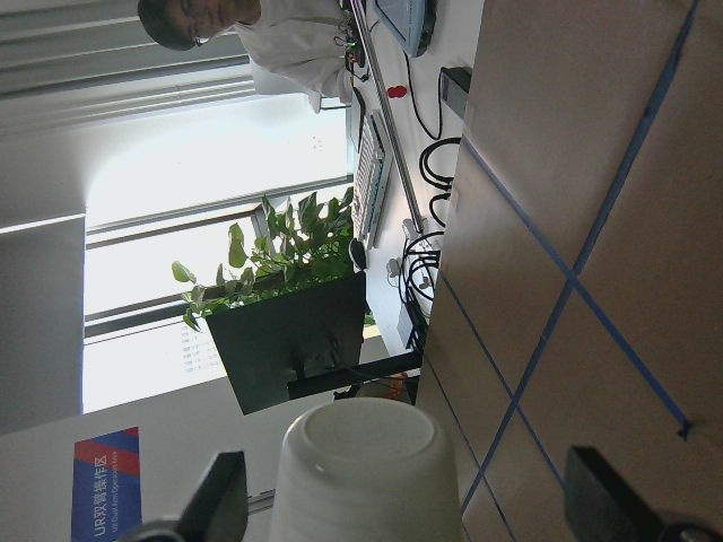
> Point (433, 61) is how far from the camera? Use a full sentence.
Point (433, 61) appears at a camera distance of 83.1 centimeters.
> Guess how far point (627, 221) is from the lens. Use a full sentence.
The camera sees point (627, 221) at a depth of 40.2 centimeters.
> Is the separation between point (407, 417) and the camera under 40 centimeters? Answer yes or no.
Yes
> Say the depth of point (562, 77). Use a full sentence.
Measured from the camera, point (562, 77) is 43.5 centimeters away.
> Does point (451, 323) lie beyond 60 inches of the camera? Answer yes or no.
No
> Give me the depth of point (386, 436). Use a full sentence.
In camera coordinates, point (386, 436) has a depth of 17.0 centimeters.
